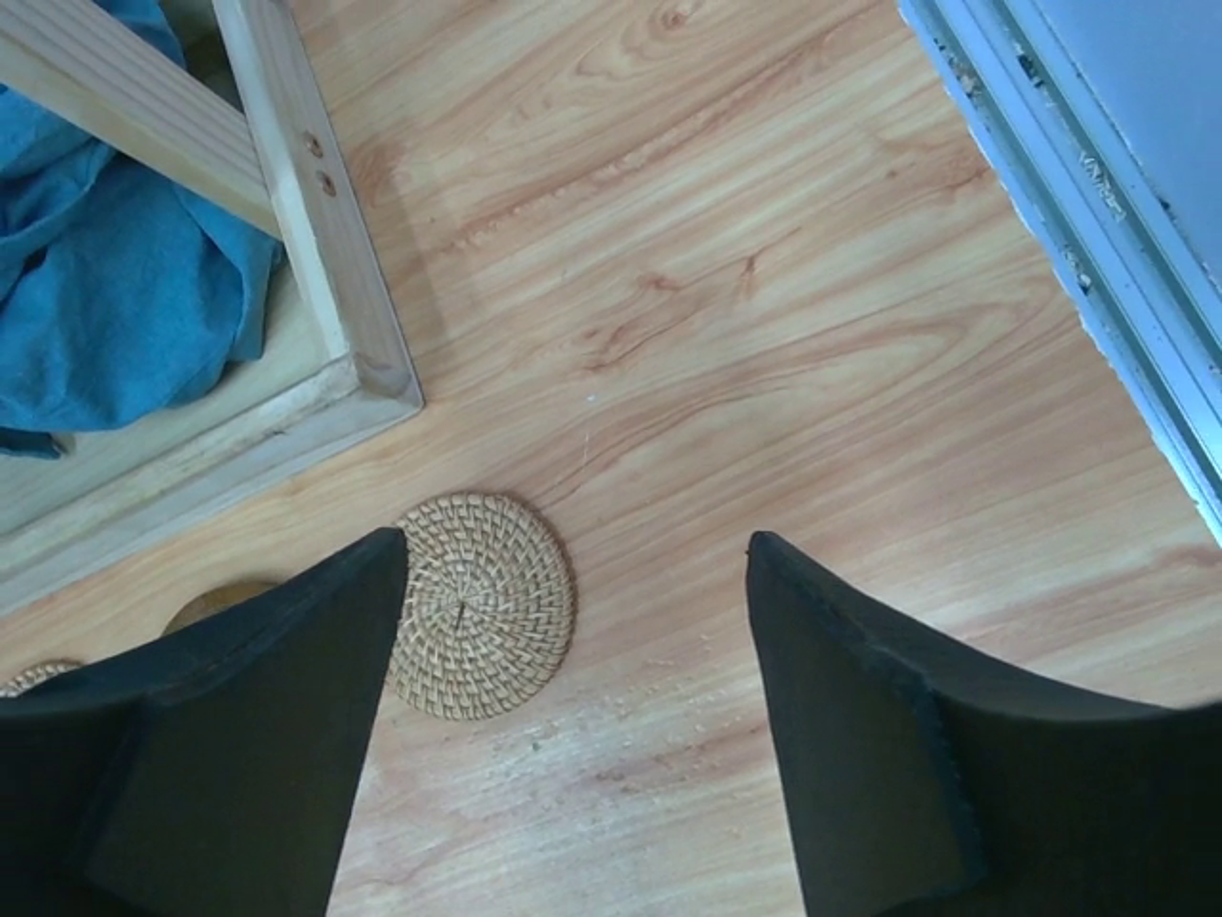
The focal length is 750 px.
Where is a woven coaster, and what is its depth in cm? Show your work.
Location: (485, 629)
Edges: (478, 718), (489, 495)
Apparent size = √((489 − 478)² + (718 − 495)²) = 223 px
Physical size ≈ 9.6 cm
Depth = focal length × physical size / apparent size = 750 × 9.6 / 223 = 32.3 cm
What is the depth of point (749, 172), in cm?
32.0
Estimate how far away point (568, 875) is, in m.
0.30
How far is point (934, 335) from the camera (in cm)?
29.3
